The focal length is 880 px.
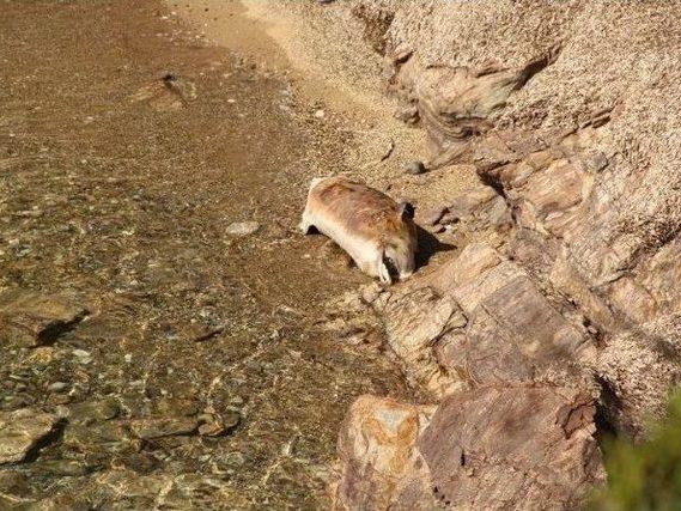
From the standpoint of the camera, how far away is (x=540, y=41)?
12852mm

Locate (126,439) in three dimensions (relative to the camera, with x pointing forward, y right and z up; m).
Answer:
(8.30, -2.02, -1.74)

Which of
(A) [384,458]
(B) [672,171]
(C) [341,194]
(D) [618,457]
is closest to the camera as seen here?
(D) [618,457]

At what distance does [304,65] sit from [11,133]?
5.72m

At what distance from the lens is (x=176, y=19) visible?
61.7 ft

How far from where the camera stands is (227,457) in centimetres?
823

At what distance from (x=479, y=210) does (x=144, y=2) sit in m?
10.8

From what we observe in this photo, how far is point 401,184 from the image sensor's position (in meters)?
13.3

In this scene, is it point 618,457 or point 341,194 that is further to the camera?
point 341,194

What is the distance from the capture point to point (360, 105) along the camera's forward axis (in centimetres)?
1571

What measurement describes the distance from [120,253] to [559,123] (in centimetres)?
583

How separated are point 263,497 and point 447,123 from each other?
7.66 metres

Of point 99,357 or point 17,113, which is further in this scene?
point 17,113

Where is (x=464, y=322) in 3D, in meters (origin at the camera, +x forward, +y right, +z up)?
(9.61, 1.35, -0.73)

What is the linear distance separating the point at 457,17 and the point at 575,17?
2.18 meters

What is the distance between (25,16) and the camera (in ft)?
61.1

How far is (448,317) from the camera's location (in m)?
9.80

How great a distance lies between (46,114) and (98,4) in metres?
5.74

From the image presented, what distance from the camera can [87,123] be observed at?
47.9 feet

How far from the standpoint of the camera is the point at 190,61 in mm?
17153

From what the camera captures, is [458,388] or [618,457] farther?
[458,388]

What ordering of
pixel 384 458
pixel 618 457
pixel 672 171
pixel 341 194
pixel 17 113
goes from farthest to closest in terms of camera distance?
pixel 17 113, pixel 341 194, pixel 672 171, pixel 384 458, pixel 618 457

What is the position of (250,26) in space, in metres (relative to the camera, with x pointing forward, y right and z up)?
(18.41, -1.88, 4.78)
